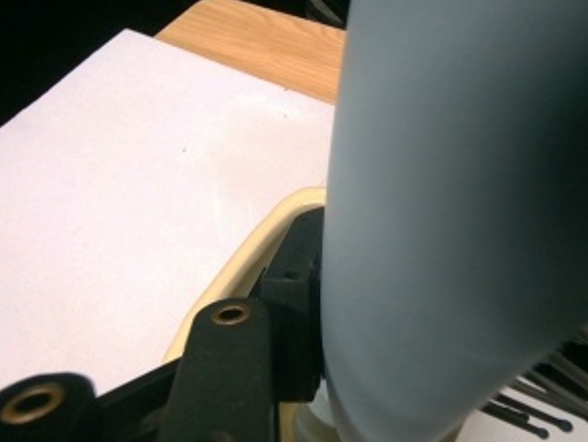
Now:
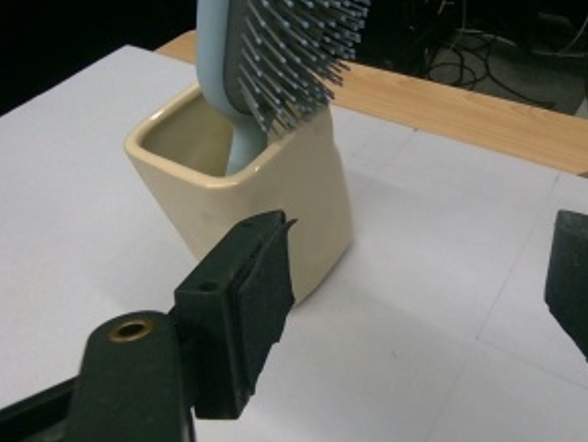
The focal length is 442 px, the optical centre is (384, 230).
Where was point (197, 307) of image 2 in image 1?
on the gripper
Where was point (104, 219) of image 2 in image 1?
[128, 325]
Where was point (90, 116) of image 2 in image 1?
[91, 147]
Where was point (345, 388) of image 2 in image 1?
out of view
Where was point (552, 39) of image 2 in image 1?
out of view
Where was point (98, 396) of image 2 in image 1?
on the gripper
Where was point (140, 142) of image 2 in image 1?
hidden
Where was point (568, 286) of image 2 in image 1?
on the gripper
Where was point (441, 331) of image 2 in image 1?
out of view
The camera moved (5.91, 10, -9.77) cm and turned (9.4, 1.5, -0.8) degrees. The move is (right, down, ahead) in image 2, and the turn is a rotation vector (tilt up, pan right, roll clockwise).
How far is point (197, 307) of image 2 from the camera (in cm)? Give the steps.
In image 1: it moves with the camera, so can't triangulate
Depth by eye ≈ 6.9 cm
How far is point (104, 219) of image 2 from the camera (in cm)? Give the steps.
In image 1: (128, 325)
Lens distortion: small
With the camera's turn undone = (128, 325) rotated by (-9.4, -1.5, 0.8) degrees = (97, 403)
Shift in y = 403 − 219 = 184 px
Pixels from centre = 403 − 230 = 173 px
Depth = (focal length × move down − pixels from centre × move ahead) / shift = (442 × 10 − 173 × (-9.77)) / 184 = (4420 − (-1690.21)) / 184 = 6110.21 / 184 = 33.2 cm
